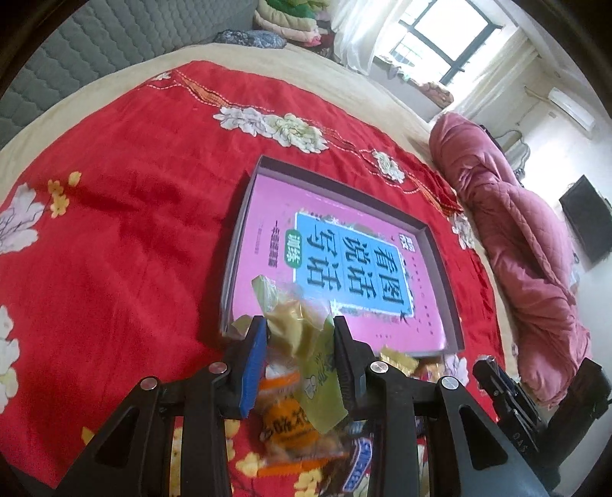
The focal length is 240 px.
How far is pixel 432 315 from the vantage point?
0.289 meters

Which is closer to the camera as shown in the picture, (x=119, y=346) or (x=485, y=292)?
(x=119, y=346)

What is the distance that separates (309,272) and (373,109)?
84.7 cm

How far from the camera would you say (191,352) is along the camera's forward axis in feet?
0.495

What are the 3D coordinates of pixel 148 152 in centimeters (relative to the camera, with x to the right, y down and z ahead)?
(-18.3, -13.1, 21.7)

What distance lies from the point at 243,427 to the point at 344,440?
7.6 centimetres

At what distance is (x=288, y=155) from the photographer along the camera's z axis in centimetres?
33.8

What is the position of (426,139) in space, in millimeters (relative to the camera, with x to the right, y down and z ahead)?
(611, -598, 919)

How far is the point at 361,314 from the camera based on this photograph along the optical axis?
24.2 centimetres

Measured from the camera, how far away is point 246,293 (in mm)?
200

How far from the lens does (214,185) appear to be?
0.787 ft

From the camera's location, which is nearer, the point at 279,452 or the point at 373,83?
the point at 279,452

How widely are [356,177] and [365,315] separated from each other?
24.4 centimetres

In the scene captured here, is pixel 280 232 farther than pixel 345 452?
Yes

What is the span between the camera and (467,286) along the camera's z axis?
38.4 cm

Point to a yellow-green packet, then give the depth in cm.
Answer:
(306, 344), 10.9 cm

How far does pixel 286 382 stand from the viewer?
166 millimetres

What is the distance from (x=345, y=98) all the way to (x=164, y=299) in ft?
2.743
